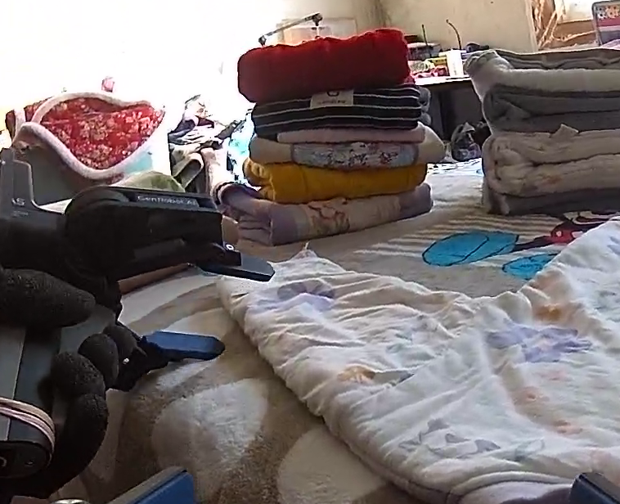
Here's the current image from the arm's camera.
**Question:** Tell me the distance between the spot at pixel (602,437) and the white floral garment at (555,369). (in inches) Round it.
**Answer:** approx. 2 inches

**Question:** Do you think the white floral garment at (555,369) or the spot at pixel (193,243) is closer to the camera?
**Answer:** the white floral garment at (555,369)

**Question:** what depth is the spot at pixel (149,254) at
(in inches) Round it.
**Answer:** approx. 12 inches

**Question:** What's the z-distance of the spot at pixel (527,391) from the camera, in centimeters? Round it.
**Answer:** approx. 25 centimeters

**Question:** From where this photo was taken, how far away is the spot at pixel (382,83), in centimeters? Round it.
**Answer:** approx. 66 centimeters

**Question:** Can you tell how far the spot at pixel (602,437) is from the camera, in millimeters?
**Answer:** approx. 208 millimeters

